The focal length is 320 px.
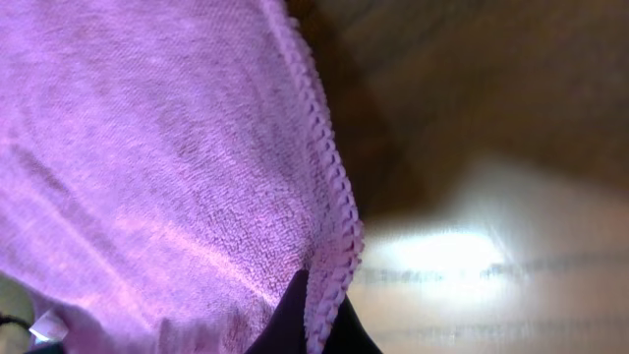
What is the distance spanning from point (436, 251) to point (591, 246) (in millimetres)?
36

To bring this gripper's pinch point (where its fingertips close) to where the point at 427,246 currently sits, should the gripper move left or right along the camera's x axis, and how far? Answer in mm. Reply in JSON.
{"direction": "right", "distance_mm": 35}

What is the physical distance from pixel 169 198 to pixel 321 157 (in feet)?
0.237

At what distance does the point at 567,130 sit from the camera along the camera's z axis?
7.0cm

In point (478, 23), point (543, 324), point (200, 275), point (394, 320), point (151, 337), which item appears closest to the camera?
point (478, 23)

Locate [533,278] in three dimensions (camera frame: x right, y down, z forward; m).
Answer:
(0.061, 0.028, 0.087)

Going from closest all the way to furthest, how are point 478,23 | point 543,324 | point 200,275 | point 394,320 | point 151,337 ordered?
1. point 478,23
2. point 543,324
3. point 394,320
4. point 200,275
5. point 151,337

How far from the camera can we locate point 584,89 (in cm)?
6.5

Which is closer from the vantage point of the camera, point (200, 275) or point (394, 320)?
point (394, 320)

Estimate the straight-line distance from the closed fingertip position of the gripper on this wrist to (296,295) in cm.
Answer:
2.2

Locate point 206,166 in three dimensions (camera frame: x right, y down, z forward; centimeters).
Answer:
(-3.7, -0.3, 11.2)

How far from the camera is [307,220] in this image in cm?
10.2

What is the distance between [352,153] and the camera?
9.2 centimetres

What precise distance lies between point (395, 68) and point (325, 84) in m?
0.019

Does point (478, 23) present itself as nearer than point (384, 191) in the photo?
Yes

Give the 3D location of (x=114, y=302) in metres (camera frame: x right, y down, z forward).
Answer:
(-0.118, 0.076, 0.190)

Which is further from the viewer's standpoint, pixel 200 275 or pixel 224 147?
pixel 200 275

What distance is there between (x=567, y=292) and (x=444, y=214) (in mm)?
38

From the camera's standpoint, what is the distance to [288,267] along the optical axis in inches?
4.44

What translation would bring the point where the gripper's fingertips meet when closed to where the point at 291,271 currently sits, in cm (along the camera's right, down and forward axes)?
(-0.7, -0.1, 1.8)

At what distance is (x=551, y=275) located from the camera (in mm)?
85

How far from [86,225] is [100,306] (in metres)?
0.067

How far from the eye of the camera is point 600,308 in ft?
0.273

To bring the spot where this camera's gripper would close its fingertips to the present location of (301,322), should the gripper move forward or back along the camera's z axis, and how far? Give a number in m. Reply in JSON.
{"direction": "back", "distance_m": 0.032}

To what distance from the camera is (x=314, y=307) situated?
69 mm

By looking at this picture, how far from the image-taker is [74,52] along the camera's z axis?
119mm

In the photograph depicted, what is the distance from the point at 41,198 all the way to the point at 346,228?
0.596 ft
